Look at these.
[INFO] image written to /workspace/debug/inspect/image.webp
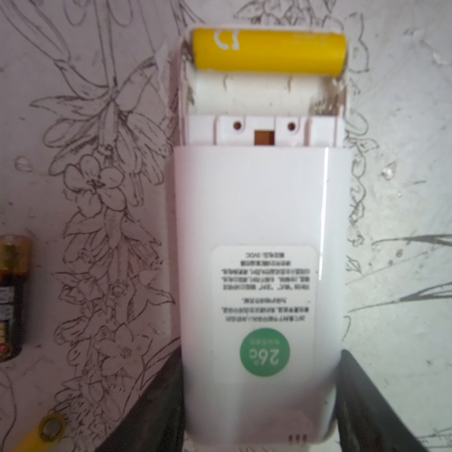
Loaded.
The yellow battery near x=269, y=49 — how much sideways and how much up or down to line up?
0.4 centimeters right; 9.6 centimeters up
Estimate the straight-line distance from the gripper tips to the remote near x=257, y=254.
approx. 4.5 centimeters
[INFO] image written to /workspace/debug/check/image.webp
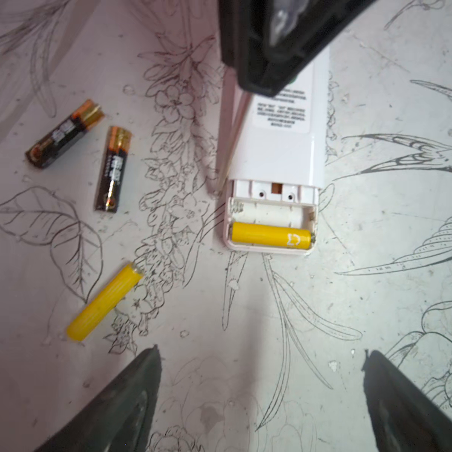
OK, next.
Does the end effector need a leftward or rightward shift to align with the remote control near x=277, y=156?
right
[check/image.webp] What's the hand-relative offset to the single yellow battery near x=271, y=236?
0.7 centimeters right; 1.9 centimeters up; 5.7 centimeters forward
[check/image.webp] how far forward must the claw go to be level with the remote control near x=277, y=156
approx. 7.6 centimeters
